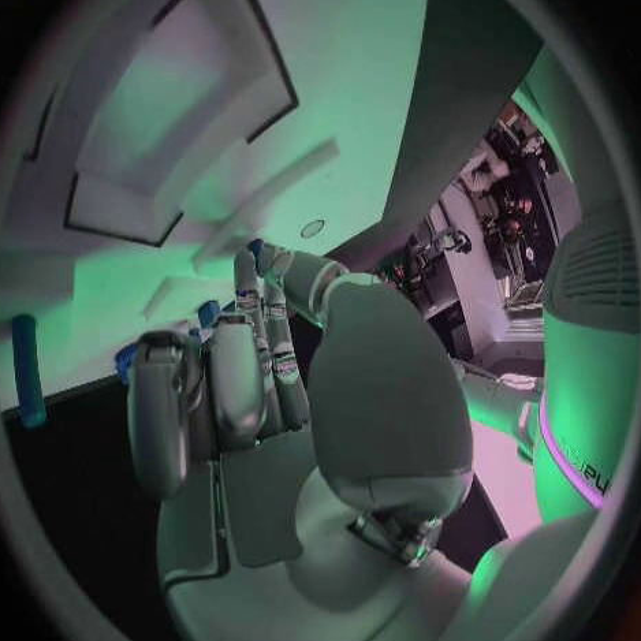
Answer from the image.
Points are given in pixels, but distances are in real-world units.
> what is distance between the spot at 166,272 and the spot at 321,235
The distance from the spot at 166,272 to the spot at 321,235 is 14.1 cm.
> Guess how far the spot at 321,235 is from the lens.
The distance from the camera to the spot at 321,235 is 18.0 cm.
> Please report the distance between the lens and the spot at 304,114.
The range from the camera to the spot at 304,114 is 6.0 cm.
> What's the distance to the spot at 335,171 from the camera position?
From the lens, the spot at 335,171 is about 10.2 cm away.
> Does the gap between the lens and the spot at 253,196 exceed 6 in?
No.
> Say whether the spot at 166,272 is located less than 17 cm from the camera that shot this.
Yes.
